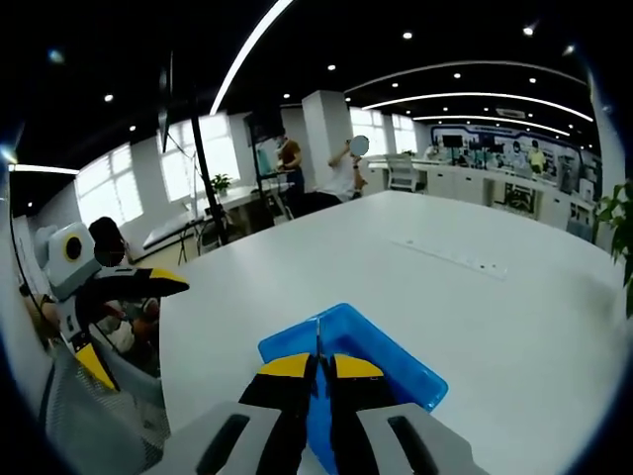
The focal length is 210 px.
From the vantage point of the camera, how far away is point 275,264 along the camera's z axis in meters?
0.494

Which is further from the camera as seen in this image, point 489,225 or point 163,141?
point 163,141

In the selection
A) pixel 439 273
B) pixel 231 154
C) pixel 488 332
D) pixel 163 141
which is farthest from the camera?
pixel 231 154

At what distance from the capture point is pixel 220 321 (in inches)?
12.94

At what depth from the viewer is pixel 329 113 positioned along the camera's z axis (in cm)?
324.1

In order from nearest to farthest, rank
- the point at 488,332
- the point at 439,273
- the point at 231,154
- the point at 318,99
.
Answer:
the point at 488,332 < the point at 439,273 < the point at 318,99 < the point at 231,154

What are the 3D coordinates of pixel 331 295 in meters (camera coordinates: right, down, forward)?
(0.021, 0.076, 0.359)

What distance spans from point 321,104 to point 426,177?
2.292 metres

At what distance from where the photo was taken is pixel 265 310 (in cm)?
34.5

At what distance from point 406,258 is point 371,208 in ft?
1.413

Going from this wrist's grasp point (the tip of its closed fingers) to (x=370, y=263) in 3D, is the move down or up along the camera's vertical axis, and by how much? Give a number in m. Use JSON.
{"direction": "up", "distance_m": 0.037}

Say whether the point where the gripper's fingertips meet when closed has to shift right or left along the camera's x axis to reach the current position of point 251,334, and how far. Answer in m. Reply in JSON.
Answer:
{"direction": "left", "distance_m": 0.108}

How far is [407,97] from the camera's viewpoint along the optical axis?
358.7 cm

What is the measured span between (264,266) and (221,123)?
4327mm

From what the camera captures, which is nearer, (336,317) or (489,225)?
(336,317)

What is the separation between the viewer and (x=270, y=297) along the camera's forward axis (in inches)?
14.89

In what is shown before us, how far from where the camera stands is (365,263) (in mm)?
438

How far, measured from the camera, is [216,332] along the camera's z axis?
0.992 ft

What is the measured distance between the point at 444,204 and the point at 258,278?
0.784 metres

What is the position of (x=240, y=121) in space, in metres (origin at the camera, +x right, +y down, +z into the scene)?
(-1.658, -2.752, 3.557)

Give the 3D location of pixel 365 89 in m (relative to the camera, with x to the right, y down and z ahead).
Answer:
(0.977, -3.466, 3.400)

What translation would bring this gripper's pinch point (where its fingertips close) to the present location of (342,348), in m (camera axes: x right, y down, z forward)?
(0.026, 0.063, 0.122)

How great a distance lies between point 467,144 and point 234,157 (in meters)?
5.487

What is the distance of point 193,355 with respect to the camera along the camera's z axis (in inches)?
10.01

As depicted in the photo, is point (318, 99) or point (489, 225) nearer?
point (489, 225)

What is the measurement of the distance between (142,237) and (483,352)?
465.9 cm

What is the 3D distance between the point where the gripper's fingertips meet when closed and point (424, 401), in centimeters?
12.9
